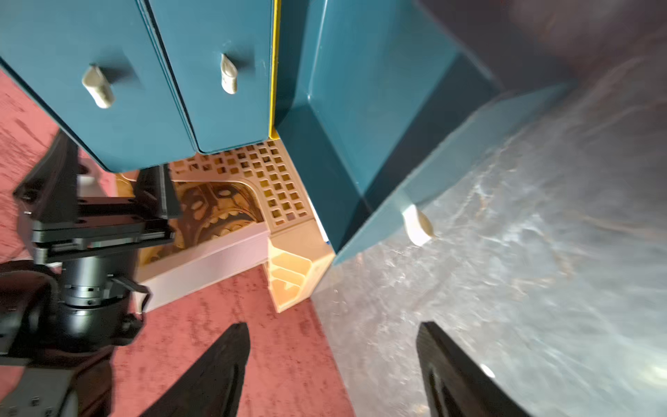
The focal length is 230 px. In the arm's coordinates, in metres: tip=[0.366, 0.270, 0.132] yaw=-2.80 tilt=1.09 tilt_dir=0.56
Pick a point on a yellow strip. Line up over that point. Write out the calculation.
Yellow strip: pixel (274, 136)
Spot straight below the gripper: (507, 235)
Offset right in the picture ≈ -0.220 m
Offset up in the picture ≈ -0.010 m, ignoring height (the point only appears above the landing spot because of the viewpoint)
Picture right, in the arm's axes = (cos(yaw), sin(yaw)) = (cos(-2.80), sin(-2.80)) = (-0.942, -0.335)
Picture up, in the arm's axes = (-sin(yaw), cos(yaw)) = (0.335, -0.942)
Move = offset right · picture right + offset up · picture up = -0.220 · (-0.942, -0.335) + (-0.010) · (0.335, -0.942) = (0.204, 0.083) m
Target = tip + move = (0.366, 0.270) + (0.204, 0.083) = (0.570, 0.353) m
Distance to move = √(0.204² + 0.083²) = 0.220 m
Lined up before the move (within 0.02 m)? 0.220 ≥ 0.02, so no
